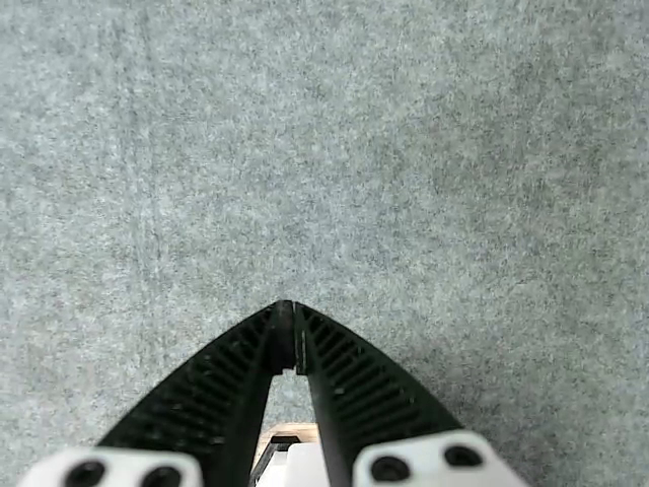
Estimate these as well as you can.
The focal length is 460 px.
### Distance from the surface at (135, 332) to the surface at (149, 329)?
0.8 centimeters

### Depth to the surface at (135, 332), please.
24.2 centimeters

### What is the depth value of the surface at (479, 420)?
23.9 centimeters

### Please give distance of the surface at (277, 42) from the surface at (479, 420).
21.6 centimeters

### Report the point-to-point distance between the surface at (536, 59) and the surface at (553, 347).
14.2 centimeters

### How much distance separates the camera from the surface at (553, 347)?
23.4 centimeters

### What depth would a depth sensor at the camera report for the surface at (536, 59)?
22.0 centimeters

